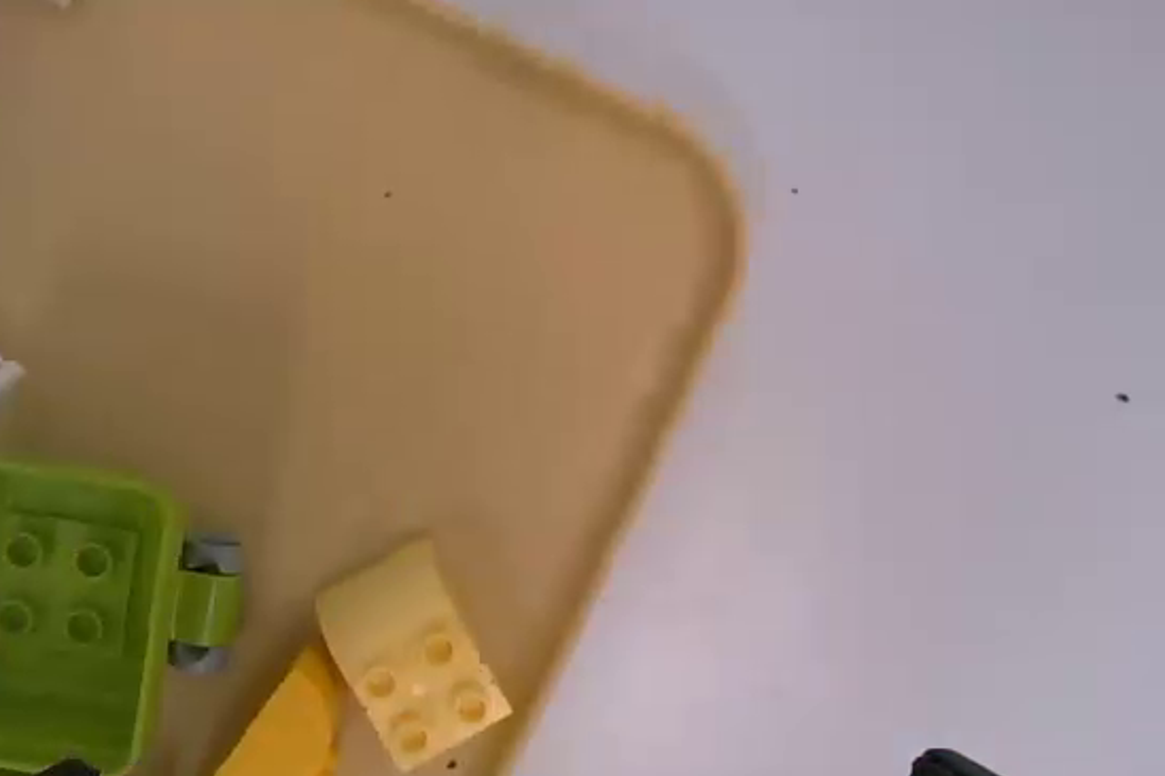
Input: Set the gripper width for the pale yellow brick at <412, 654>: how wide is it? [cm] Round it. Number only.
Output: 3
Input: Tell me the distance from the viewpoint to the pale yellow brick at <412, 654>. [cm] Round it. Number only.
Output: 20
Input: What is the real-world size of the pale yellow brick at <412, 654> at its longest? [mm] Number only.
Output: 49
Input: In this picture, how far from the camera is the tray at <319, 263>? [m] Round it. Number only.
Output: 0.21
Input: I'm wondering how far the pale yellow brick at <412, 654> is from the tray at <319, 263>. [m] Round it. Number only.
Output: 0.10
